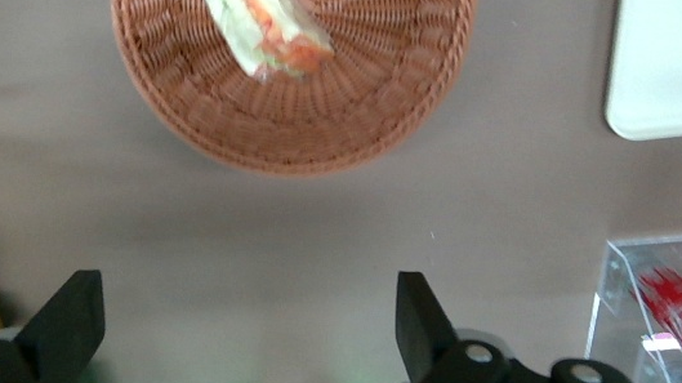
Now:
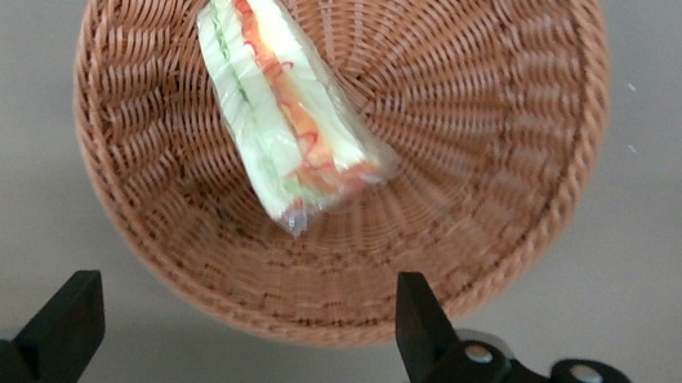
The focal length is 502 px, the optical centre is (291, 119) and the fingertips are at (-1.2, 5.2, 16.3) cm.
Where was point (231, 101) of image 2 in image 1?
[217, 9]
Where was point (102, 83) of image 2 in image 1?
[130, 9]
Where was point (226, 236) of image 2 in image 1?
[227, 113]
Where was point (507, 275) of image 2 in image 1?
[420, 115]
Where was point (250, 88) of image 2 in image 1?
out of view
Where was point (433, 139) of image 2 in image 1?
[365, 28]
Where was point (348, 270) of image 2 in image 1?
[316, 128]
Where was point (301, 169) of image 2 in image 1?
[263, 43]
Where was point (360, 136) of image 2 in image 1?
[303, 23]
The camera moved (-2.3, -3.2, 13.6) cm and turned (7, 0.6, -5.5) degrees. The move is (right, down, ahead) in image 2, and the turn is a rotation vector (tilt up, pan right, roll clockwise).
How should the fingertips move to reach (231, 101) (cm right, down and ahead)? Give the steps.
Match in image 1: (217, 9)
Lens distortion: small
With the camera's turn undone = (217, 9) rotated by (-7, -0.6, 5.5) degrees = (221, 65)
Shift in y = 65 − 101 = -36 px
Pixels from centre = 65 − 119 = -54 px
Depth = (focal length × move down − pixels from centre × move ahead) ÷ shift = (502 × (-3.2) − (-54) × 13.6) ÷ (-36) = (-1606.4 − (-734.4)) ÷ (-36) = -872 ÷ (-36) = 24.2 cm
Right of the camera = (x − centre x) × depth ÷ focal length = (231 − 291) × 24.2 ÷ 502 = -2.9 cm
Down from the camera = (y − centre y) × depth ÷ focal length = (101 − 119) × 24.2 ÷ 502 = -0.9 cm
From the fingertips = (right, down, depth) − fingertips = (-2.9, -0.9, 24.2) − (-1.2, 5.2, 16.3) = (-1.7, -6.1, 7.9) cm
Between the fingers? no
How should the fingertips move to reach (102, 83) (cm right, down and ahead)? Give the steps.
Match in image 1: (130, 9)
Lens distortion: small
With the camera's turn undone = (130, 9) rotated by (-7, -0.6, 5.5) degrees = (136, 57)
Shift in x = 136 − 102 = 34 px
Pixels from centre = 136 − 291 = -155 px
Depth = (focal length × move right − pixels from centre × move ahead) ÷ shift = (502 × (-2.3) − (-155) × 13.6) ÷ 34 = (-1154.6 − (-2108)) ÷ 34 = 953.4 ÷ 34 = 28.0 cm
Right of the camera = (x − centre x) × depth ÷ focal length = (102 − 291) × 28.0 ÷ 502 = -10.5 cm
Down from the camera = (y − centre y) × depth ÷ focal length = (83 − 119) × 28.0 ÷ 502 = -2.0 cm
From the fingertips = (right, down, depth) − fingertips = (-10.5, -2.0, 28.0) − (-1.2, 5.2, 16.3) = (-9.3, -7.2, 11.7) cm
Between the fingers? no
